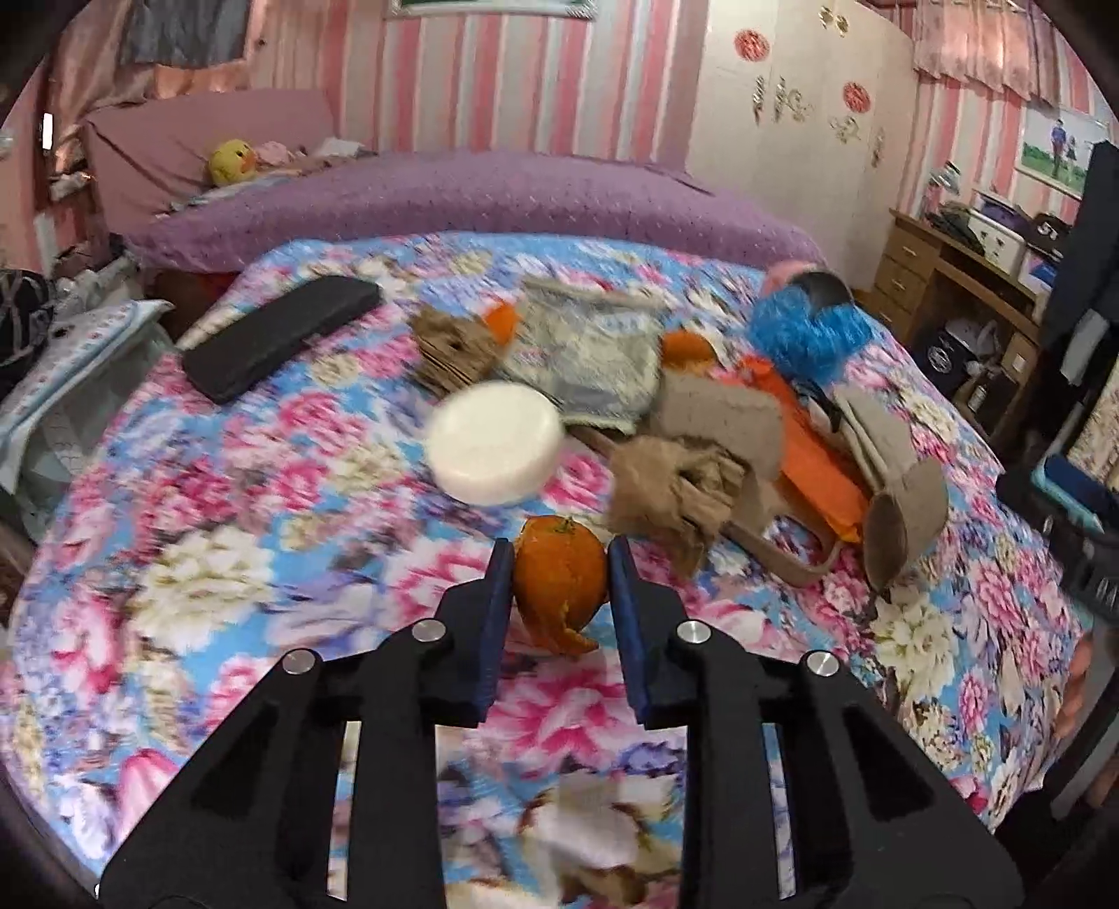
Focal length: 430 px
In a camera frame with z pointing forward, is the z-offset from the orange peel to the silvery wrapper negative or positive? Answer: positive
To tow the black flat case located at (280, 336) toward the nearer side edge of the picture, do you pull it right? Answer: no
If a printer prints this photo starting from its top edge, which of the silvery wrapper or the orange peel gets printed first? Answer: the silvery wrapper
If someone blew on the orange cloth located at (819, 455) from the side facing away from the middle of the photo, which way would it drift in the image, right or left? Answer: left
